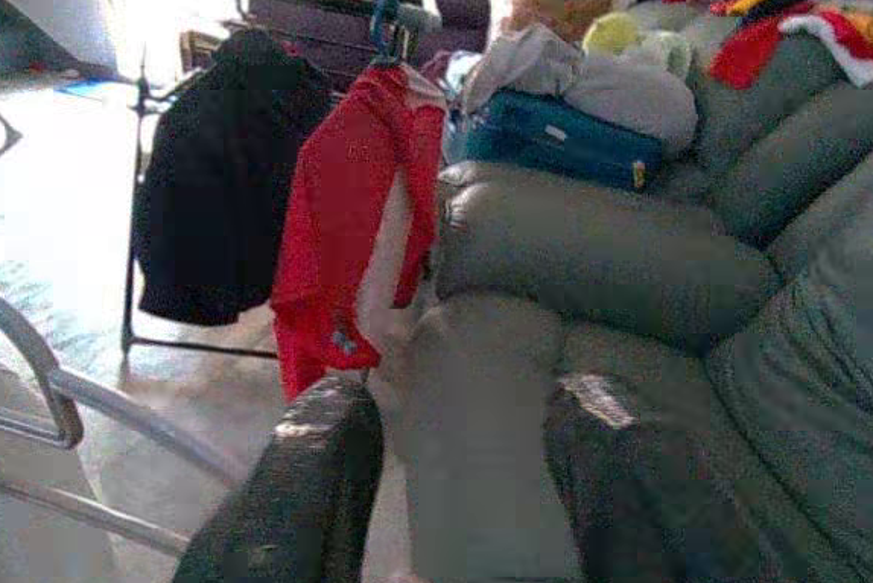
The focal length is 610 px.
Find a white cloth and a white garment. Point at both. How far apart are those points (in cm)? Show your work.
White cloth: pixel (863, 72), depth ≈ 98.3 cm
White garment: pixel (565, 72), depth ≈ 108.2 cm
Offset in the image plane ≈ 45.7 cm
Depth offset = 108.2 - 98.3 = 9.9 cm
Total distance = sqrt(offset in the image plane^2 + depth offset^2) = sqrt(45.7^2 + 9.9^2) = 46.8 cm
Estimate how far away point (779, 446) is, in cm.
77.4
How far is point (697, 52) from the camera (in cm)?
121.7
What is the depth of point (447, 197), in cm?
101.5
